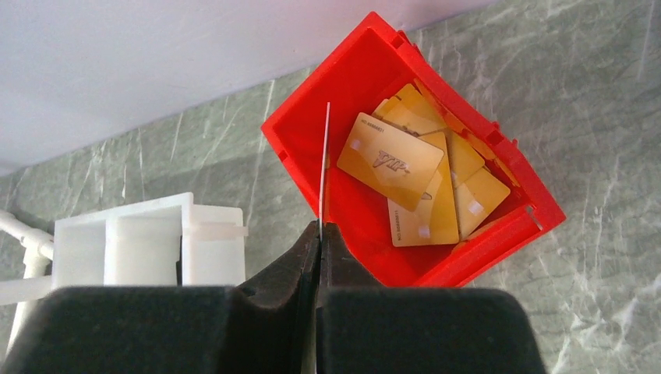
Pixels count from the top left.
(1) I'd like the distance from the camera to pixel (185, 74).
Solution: Around 35.7 cm
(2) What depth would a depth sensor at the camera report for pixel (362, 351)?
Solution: Around 2.9 cm
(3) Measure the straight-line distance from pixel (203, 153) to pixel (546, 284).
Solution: Around 36.9 cm
